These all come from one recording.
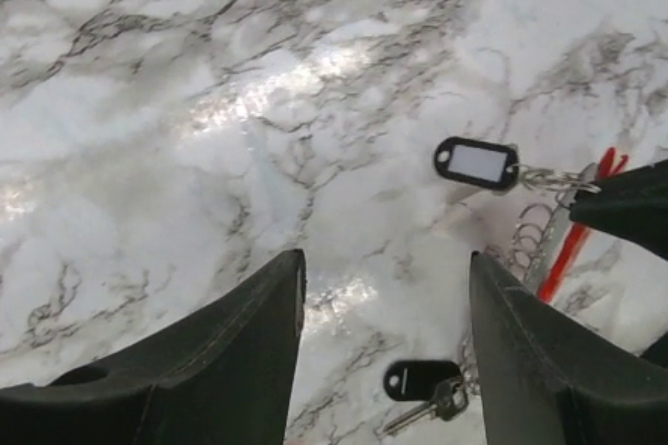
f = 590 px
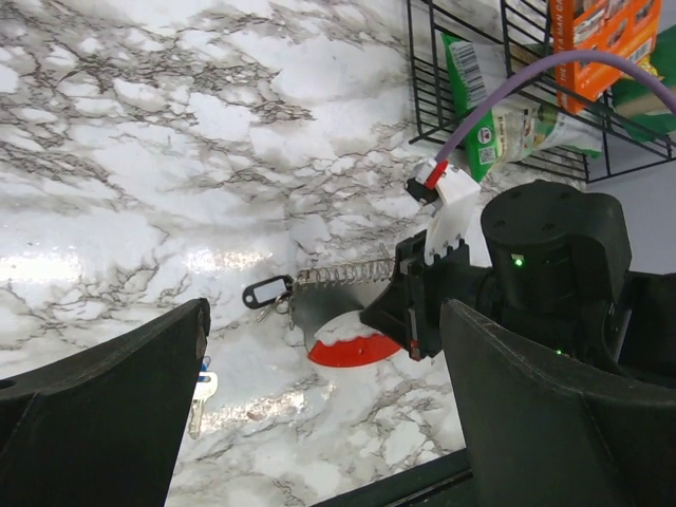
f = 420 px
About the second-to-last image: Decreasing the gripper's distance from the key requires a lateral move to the right.
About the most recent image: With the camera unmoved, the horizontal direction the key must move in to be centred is right.
